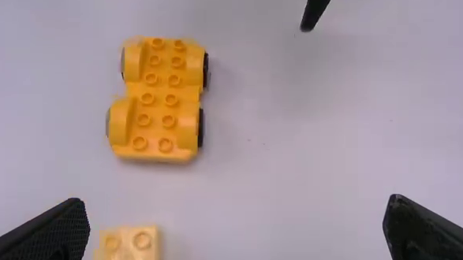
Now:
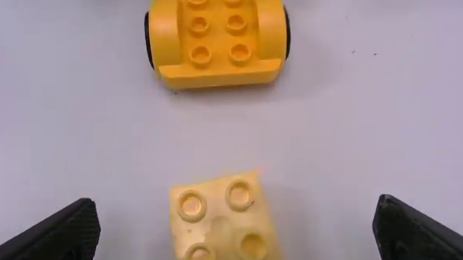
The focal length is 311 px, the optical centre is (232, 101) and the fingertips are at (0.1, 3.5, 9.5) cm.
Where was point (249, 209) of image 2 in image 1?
[146, 249]
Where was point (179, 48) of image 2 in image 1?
[125, 136]
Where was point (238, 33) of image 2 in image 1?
[168, 128]
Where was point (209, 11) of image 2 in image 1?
[153, 108]
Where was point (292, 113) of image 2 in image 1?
[200, 185]
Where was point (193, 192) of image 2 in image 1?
[113, 235]
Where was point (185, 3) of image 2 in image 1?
[138, 101]
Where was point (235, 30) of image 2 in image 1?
[166, 126]
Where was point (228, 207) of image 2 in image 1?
[132, 246]
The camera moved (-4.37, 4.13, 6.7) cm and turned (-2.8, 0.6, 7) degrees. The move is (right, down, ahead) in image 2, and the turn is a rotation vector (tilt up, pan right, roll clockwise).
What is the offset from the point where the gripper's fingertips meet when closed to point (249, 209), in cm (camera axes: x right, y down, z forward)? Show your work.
In image 1: (146, 249)
Lens distortion: small
With the camera's turn undone = (146, 249) rotated by (2.8, -0.6, -7) degrees = (162, 240)
Parallax in x = 162 - 249 = -87 px
Pixels from centre = 162 - 232 = -70 px
Depth = (focal length * move right - pixels from centre * move ahead) / parallax = (311 * (-4.37) - (-70) * 6.7) / (-87) = (-1359.07 - (-469)) / (-87) = -890.07 / (-87) = 10.2 cm
Right of the camera = (x - centre x) * depth / focal length = (249 - 232) * 10.2 / 311 = 0.6 cm
Down from the camera = (y - centre y) * depth / focal length = (209 - 101) * 10.2 / 311 = 3.5 cm
From the fingertips = (right, down, depth) - fingertips = (0.6, 3.5, 10.2) - (0.1, 3.5, 9.5) = (0.5, 0.0, 0.7) cm
Between the fingers? maybe
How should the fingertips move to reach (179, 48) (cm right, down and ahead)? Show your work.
In image 1: (125, 136)
Lens distortion: small
With the camera's turn undone = (125, 136) rotated by (2.8, -0.6, -7) degrees = (126, 134)
Parallax in y = 134 - 48 = 86 px
Pixels from centre = 134 - 101 = 33 px
Depth = (focal length * move down - pixels from centre * move ahead) / parallax = (311 * 4.13 - 33 * 6.7) / 86 = (1284.43 - 221.1) / 86 = 1063.33 / 86 = 12.4 cm
Right of the camera = (x - centre x) * depth / focal length = (179 - 232) * 12.4 / 311 = -2.1 cm
Down from the camera = (y - centre y) * depth / focal length = (48 - 101) * 12.4 / 311 = -2.1 cm
From the fingertips = (right, down, depth) - fingertips = (-2.1, -2.1, 12.4) - (0.1, 3.5, 9.5) = (-2.2, -5.6, 2.9) cm
Between the fingers? no
